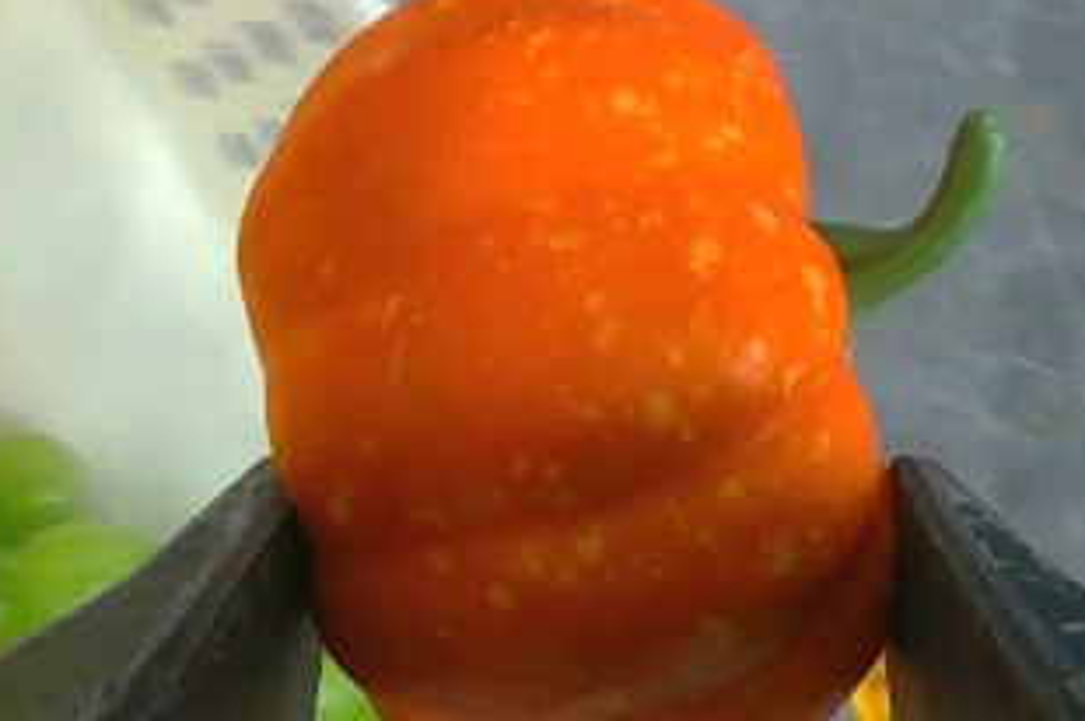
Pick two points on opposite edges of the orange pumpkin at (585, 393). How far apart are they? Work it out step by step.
Real size ≈ 5.6 cm
Endpoints: (250, 314), (884, 465)
Size in pixels = √((884 − 250)² + (465 − 314)²) = 652 px
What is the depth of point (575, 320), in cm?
11.8
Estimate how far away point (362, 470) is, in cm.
12.2
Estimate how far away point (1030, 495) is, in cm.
42.7
